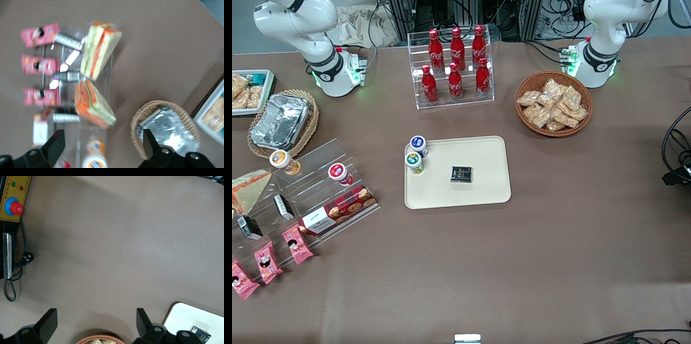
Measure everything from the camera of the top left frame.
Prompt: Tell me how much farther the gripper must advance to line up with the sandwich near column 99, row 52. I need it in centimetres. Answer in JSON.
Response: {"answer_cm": 15.5}

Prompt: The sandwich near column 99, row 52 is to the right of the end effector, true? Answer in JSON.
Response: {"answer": false}

